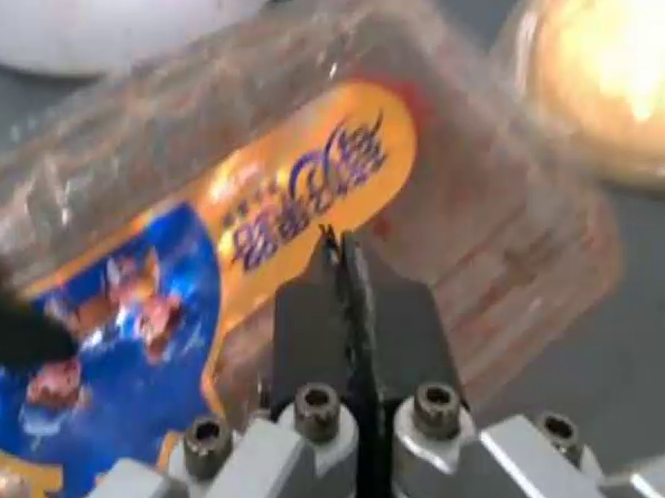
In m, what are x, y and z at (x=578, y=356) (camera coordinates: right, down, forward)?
(0.066, 0.022, 0.150)

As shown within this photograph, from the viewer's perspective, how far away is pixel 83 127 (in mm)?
193

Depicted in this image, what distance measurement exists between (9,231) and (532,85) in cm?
17.5

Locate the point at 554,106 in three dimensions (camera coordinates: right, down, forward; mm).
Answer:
(71, -35, 181)

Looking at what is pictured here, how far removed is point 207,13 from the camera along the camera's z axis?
21.8 cm

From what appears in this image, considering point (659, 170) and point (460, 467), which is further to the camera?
point (659, 170)

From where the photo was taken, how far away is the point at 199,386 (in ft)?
0.462

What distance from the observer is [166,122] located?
19.4 centimetres

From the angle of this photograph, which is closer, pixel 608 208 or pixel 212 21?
pixel 608 208

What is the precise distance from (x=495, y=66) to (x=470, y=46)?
0.053 ft

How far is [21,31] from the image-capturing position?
0.192 meters

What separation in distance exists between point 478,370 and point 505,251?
0.110 feet

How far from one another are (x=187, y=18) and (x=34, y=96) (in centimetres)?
6.4

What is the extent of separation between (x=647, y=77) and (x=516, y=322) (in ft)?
0.228

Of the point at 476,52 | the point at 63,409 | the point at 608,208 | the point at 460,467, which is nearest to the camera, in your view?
the point at 460,467

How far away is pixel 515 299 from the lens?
0.159 metres

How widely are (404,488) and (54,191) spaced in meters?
0.145

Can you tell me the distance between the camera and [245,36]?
0.217 metres

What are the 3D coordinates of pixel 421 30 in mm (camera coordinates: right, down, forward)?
(35, -66, 221)

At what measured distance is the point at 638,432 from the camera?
0.458 feet

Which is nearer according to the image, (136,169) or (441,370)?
(441,370)

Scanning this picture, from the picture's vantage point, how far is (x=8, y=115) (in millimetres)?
198

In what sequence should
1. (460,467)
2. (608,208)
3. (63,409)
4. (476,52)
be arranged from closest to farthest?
(460,467) → (63,409) → (608,208) → (476,52)
